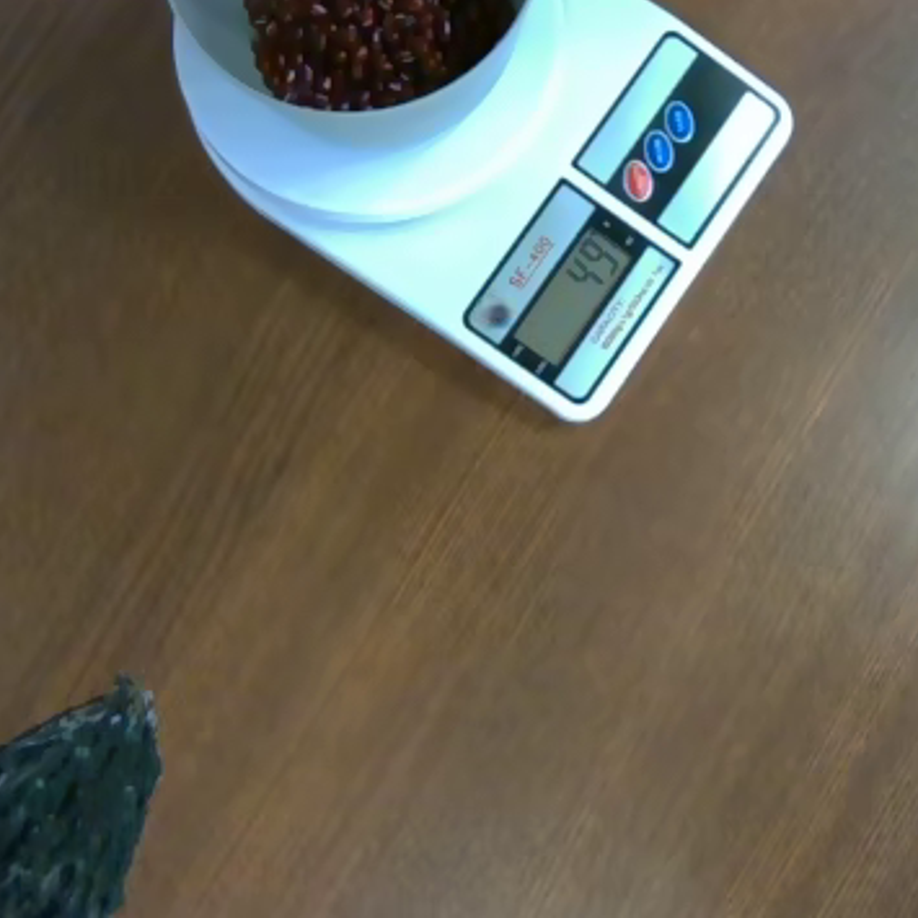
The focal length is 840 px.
camera depth of the scale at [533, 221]: 315 mm
the scale lateral offset from the gripper axis: left: 10 mm
the scale vertical alignment error from the tool axis, hand camera: up: 12 mm
